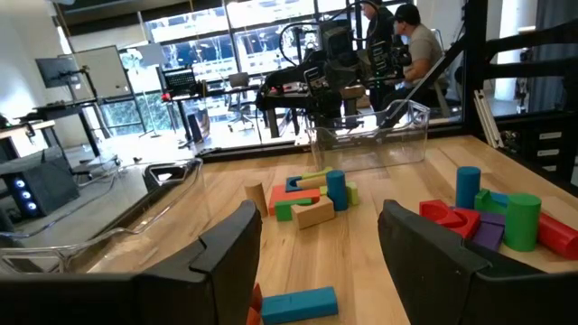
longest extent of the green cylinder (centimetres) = 5.9
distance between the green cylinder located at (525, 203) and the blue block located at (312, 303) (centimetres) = 24.2
